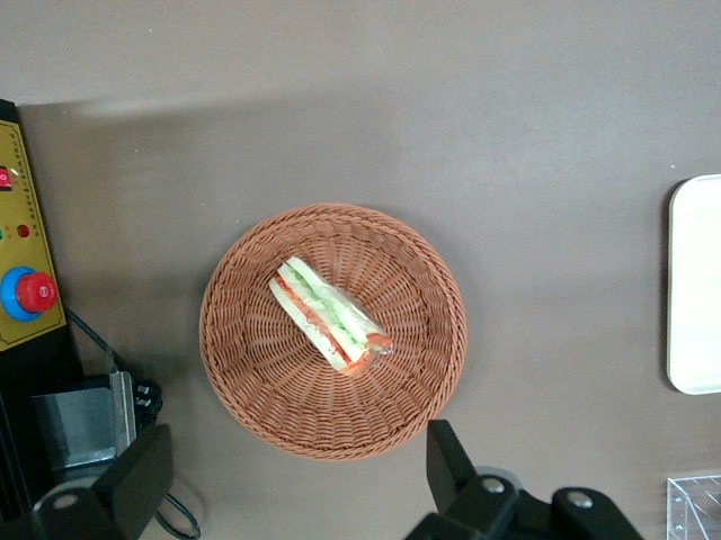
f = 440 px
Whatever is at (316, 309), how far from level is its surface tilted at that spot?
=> 47 deg.
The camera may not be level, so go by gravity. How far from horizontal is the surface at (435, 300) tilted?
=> 64 deg.
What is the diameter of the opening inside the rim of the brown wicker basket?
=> 11 inches.
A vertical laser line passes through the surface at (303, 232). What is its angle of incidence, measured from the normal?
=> 60 deg.
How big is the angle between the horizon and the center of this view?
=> 81 deg.
